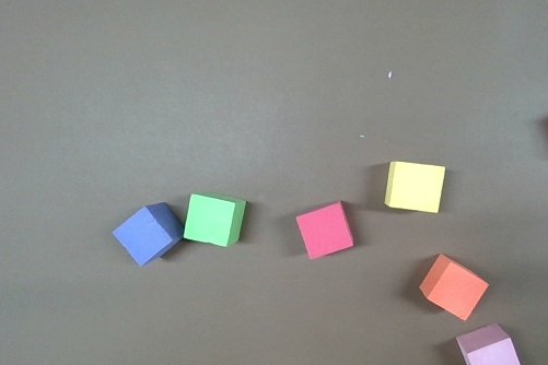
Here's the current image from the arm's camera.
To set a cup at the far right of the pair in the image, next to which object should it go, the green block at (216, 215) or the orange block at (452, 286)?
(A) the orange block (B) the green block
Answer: A
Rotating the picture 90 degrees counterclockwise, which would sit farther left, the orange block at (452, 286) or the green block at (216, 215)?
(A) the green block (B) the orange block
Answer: A
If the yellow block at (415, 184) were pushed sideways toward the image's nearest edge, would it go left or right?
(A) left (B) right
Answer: B
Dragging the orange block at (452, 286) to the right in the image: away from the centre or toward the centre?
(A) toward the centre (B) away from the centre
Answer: B
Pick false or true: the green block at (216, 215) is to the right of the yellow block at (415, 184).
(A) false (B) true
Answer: A
